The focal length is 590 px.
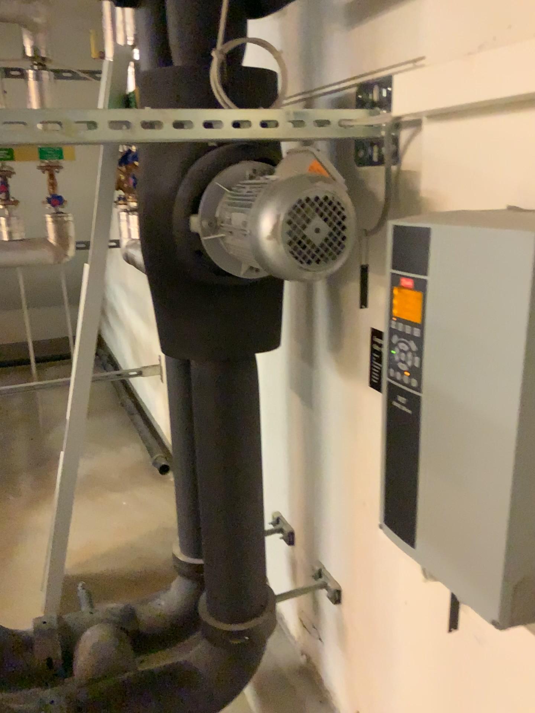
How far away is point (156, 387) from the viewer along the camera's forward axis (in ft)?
11.4

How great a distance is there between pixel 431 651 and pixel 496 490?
0.64 meters

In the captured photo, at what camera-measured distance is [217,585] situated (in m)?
1.40

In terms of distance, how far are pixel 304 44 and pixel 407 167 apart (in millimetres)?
485

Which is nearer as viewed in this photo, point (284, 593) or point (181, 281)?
point (181, 281)

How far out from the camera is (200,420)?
1302mm

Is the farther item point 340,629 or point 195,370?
point 340,629

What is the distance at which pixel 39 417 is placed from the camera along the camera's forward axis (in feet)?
13.0

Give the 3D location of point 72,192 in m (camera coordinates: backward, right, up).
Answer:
(-3.89, -1.28, 1.03)

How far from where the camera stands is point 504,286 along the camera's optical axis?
1.81 ft

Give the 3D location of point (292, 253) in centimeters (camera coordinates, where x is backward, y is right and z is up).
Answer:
(-84, 4, 14)

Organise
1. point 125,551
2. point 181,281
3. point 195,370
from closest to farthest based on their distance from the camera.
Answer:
1. point 181,281
2. point 195,370
3. point 125,551

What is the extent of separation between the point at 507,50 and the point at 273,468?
4.59 feet

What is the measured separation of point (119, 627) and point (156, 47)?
1429mm

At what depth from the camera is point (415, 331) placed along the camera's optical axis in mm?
670

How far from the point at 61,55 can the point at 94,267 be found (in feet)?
4.00

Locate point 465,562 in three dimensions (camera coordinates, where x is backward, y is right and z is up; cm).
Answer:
(-64, 22, -23)

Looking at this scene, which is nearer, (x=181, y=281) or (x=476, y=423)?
(x=476, y=423)

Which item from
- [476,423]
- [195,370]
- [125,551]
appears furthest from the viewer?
[125,551]

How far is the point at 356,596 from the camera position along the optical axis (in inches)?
56.6

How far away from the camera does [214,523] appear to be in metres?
1.37

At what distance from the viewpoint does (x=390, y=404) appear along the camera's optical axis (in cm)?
73

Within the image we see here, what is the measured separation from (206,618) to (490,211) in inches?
47.7
